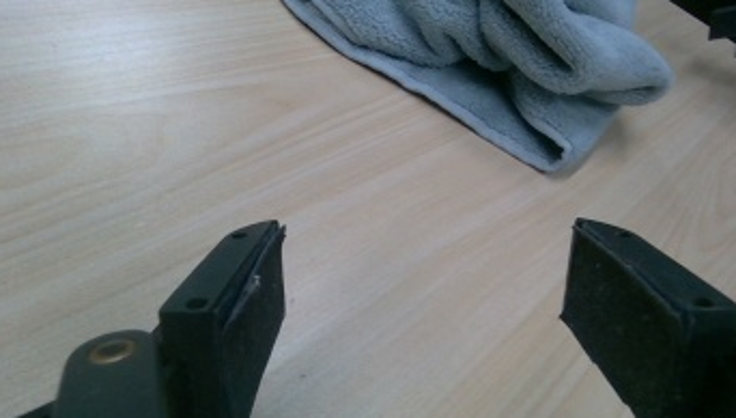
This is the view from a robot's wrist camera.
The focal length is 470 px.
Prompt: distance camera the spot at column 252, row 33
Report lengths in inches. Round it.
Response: 10in

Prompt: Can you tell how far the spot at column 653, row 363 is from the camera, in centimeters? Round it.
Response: 7cm

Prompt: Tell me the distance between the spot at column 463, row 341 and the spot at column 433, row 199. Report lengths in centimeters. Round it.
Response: 7cm

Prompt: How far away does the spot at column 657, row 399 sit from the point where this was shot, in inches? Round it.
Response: 3in

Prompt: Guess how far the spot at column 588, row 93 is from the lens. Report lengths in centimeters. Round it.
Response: 26cm

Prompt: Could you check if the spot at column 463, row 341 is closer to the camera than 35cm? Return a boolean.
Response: true

